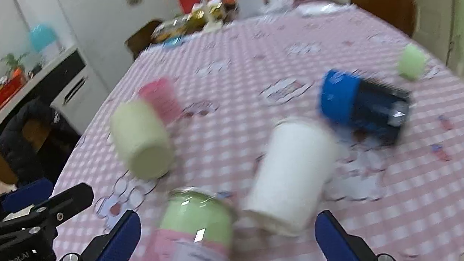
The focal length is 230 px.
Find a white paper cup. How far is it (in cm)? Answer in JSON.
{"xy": [289, 177], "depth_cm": 17.4}
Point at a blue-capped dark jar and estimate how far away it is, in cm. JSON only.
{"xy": [364, 106], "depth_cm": 21.1}
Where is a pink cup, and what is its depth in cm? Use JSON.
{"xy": [159, 97], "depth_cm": 34.1}
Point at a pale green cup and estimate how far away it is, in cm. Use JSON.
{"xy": [144, 140], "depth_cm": 25.1}
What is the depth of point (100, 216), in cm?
27.0
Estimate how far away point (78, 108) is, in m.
1.191
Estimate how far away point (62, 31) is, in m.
1.083
